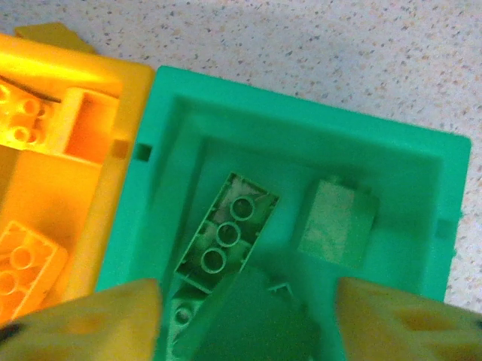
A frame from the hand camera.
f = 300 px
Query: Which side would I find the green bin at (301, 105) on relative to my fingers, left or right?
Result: right
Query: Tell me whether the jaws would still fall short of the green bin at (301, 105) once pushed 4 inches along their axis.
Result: nope
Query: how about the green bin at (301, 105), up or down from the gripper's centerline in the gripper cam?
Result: up
